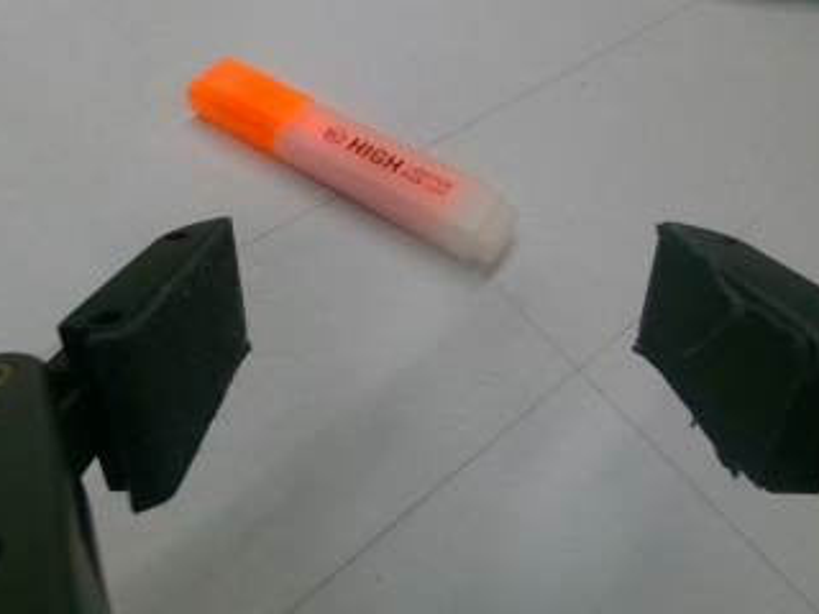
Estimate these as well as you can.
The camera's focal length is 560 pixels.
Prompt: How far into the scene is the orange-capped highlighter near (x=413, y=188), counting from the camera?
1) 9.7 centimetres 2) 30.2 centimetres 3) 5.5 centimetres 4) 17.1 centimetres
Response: 4) 17.1 centimetres

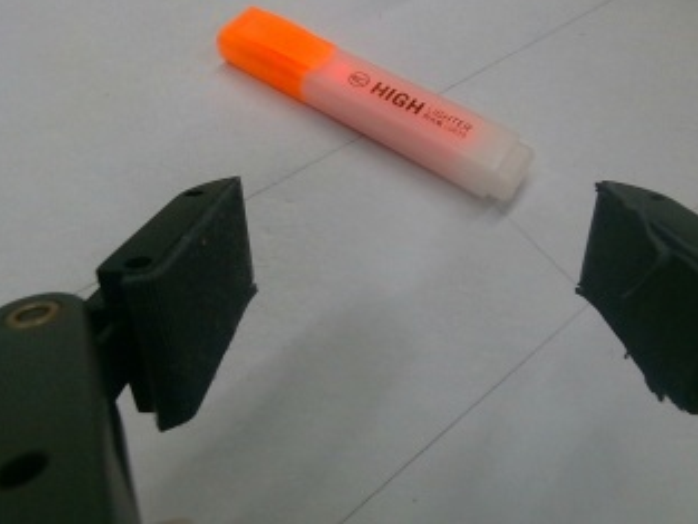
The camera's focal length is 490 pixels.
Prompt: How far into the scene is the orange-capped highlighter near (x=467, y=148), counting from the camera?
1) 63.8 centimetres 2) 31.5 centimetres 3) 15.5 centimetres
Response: 3) 15.5 centimetres

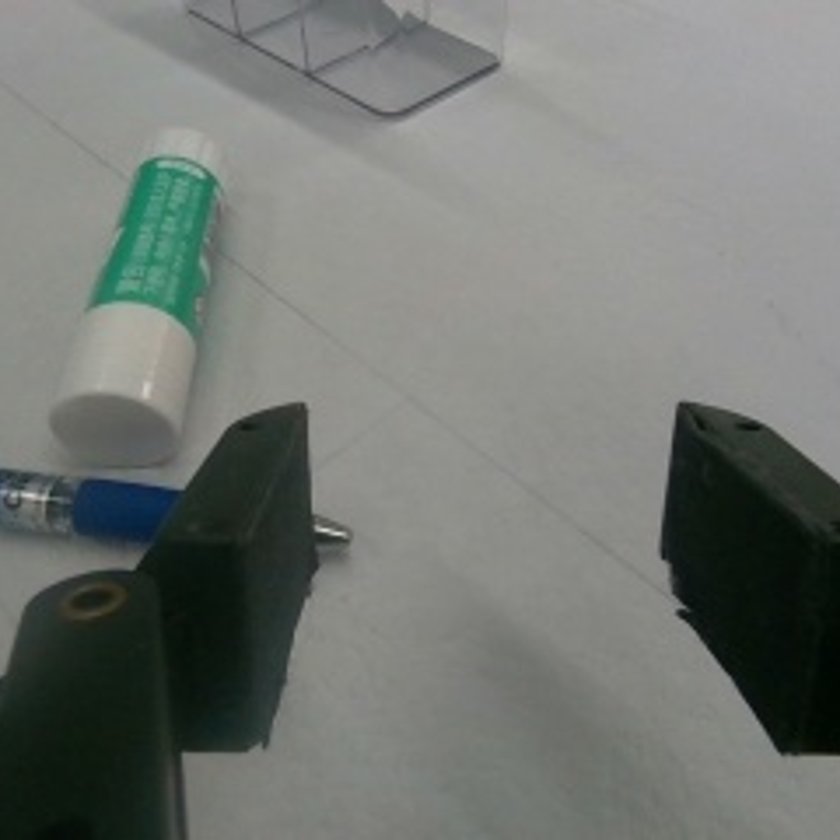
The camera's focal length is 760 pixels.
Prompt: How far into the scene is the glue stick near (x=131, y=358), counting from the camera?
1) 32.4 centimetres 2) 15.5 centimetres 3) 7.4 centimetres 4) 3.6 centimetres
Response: 2) 15.5 centimetres

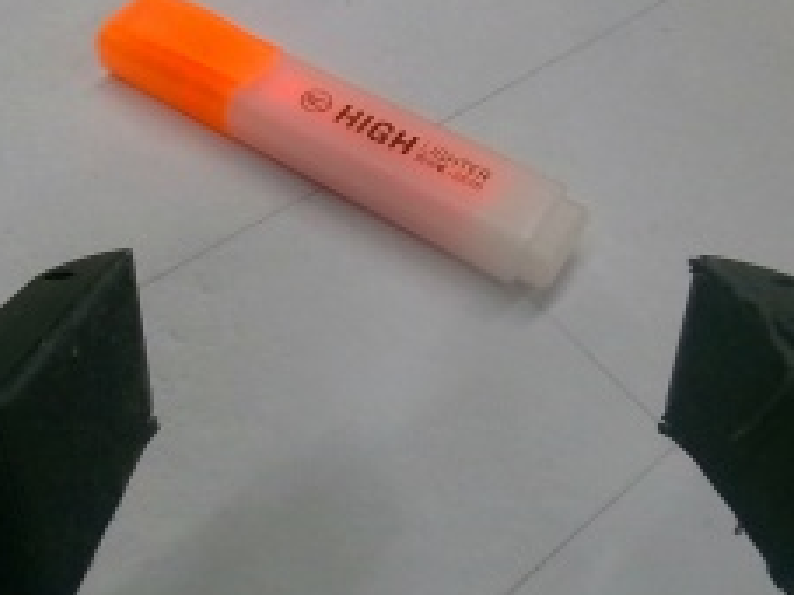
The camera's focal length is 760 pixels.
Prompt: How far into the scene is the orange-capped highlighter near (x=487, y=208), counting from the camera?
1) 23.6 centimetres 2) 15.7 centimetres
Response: 2) 15.7 centimetres

